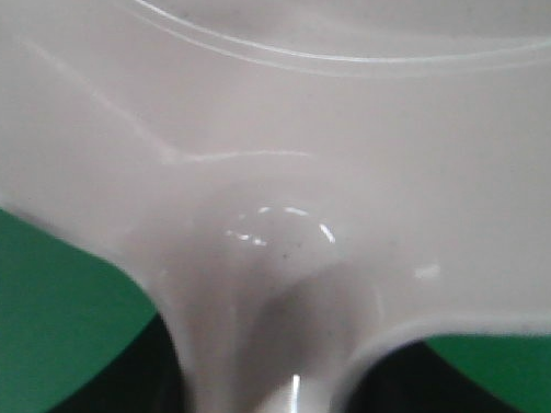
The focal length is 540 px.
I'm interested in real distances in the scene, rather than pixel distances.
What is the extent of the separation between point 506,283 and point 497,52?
0.045 meters

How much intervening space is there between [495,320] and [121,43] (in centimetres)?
10.6

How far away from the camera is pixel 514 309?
11.8cm

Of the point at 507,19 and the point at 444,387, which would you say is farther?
the point at 507,19

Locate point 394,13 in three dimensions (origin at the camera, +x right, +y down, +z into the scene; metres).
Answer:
(0.024, -0.039, 0.108)

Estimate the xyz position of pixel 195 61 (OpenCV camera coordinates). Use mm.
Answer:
(-17, -31, 116)

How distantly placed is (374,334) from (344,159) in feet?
0.121

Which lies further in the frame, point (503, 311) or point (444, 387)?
point (503, 311)

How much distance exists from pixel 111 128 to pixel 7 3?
3.4 centimetres

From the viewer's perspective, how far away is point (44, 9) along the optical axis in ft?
0.356

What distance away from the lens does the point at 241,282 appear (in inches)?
3.74

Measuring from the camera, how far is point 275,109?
11.5 cm

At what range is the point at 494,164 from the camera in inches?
4.07

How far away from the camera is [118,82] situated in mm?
111

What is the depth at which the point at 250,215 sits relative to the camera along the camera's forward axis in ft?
0.341

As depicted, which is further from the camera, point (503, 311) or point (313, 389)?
point (503, 311)

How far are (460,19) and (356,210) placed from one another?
0.044m

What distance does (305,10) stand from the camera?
0.112 metres

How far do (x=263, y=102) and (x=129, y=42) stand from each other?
3.1 centimetres

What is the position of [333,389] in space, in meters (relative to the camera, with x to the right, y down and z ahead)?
(0.009, 0.029, 0.089)

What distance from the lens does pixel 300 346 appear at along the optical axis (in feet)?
0.300
